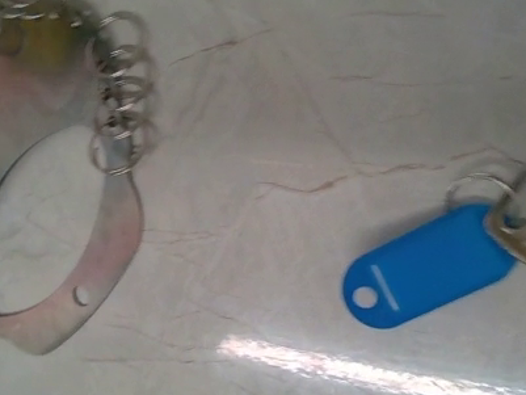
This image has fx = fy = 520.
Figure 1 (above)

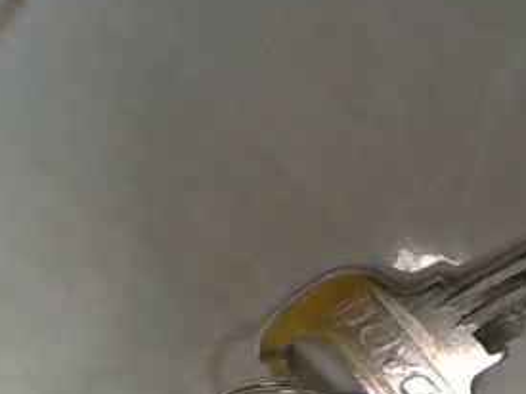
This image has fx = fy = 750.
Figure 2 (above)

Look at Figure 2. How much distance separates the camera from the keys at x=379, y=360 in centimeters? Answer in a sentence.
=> Looking through the camera, the keys at x=379, y=360 are about 8.3 cm away.
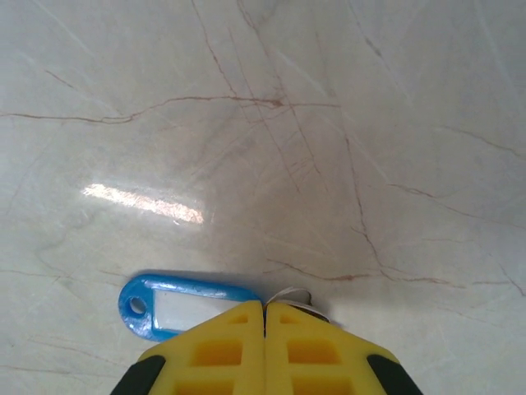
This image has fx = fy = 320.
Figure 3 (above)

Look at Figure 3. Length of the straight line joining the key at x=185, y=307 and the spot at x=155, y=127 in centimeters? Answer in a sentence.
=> distance from the key at x=185, y=307 to the spot at x=155, y=127 is roughly 5.7 cm
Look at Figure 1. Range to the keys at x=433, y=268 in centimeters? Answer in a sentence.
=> The keys at x=433, y=268 appear at a camera distance of 13.7 cm.
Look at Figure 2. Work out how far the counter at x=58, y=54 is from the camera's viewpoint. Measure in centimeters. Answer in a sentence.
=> The distance from the camera to the counter at x=58, y=54 comes out to 7.9 cm.
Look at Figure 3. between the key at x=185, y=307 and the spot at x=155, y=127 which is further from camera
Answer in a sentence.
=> Of the key at x=185, y=307 and the spot at x=155, y=127, the one with the larger depth is the key at x=185, y=307.
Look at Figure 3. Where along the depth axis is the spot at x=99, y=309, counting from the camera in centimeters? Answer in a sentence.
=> From where the picture was taken, the spot at x=99, y=309 is about 10.7 cm away.
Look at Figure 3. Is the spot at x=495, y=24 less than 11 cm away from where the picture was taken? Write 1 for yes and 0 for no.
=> 1
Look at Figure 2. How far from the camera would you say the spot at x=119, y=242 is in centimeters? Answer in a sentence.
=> The image puts the spot at x=119, y=242 at a depth of 8.8 cm.
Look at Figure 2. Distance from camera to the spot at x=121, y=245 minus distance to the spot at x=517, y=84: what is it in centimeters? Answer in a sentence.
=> The depth offset of the spot at x=121, y=245 relative to the spot at x=517, y=84 is 2.2 cm.
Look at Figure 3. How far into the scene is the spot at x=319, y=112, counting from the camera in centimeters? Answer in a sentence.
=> From the look of it, the spot at x=319, y=112 is 7.4 cm from the camera.
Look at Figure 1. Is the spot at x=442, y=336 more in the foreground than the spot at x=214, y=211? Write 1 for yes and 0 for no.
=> 1
